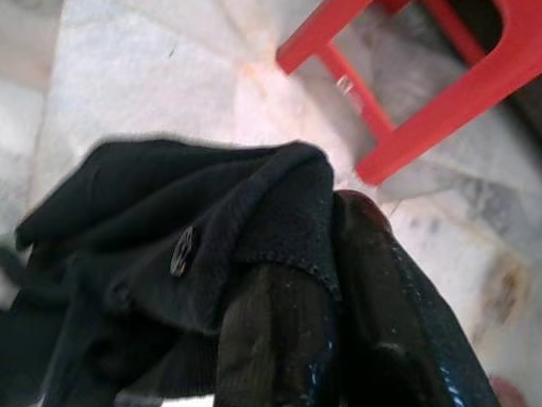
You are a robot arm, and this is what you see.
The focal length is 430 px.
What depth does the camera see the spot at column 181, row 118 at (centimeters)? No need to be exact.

Around 77 centimeters.

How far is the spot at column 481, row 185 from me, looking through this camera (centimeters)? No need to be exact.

I'd estimate 98 centimeters.

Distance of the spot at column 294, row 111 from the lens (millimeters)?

Its depth is about 855 millimeters.

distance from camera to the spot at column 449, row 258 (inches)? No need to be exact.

The depth is 36 inches.

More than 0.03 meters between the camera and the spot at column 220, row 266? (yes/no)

yes

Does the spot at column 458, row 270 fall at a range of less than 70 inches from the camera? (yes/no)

yes

